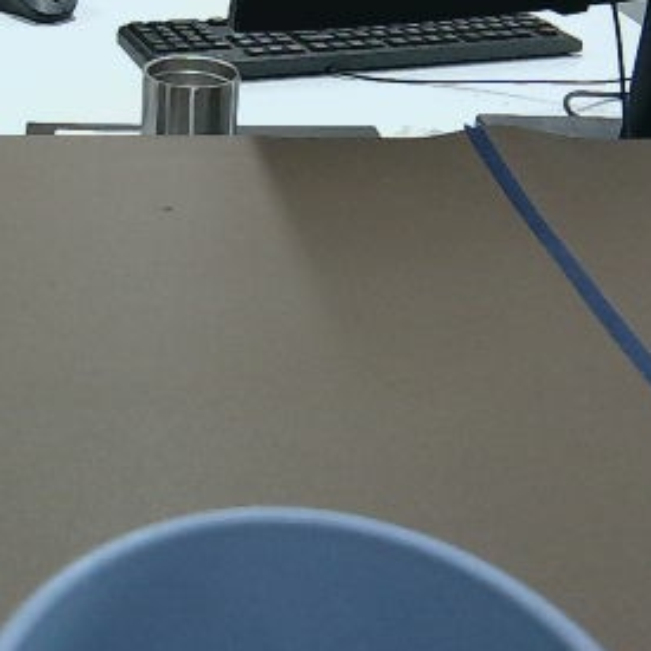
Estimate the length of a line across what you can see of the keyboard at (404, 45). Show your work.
Actual size ≈ 45.1 cm
Edges: (126, 51), (578, 42)
Size in the image = √((578 − 126)² + (51 − 42)²) = 452 px
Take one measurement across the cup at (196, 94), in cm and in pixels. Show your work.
Actual size ≈ 5.4 cm
Edges: (143, 94), (237, 94)
Size in the image = 237 − 143 = 94 px
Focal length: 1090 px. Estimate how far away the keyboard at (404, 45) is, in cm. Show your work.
Depth = focal length × actual size / size in the image = 1090 × 45.1 / 452 = 108.8 cm
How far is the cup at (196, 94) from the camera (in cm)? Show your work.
Depth = focal length × actual size / size in the image = 1090 × 5.4 / 94 = 62.6 cm
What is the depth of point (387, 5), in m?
0.682
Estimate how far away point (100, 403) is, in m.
0.379
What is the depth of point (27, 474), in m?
0.344
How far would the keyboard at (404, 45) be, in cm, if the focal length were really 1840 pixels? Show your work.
Depth = focal length × actual size / size in the image = 1840 × 45.1 / 452 = 183.6 cm
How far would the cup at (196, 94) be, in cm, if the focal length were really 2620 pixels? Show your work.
Depth = focal length × actual size / size in the image = 2620 × 5.4 / 94 = 150.5 cm
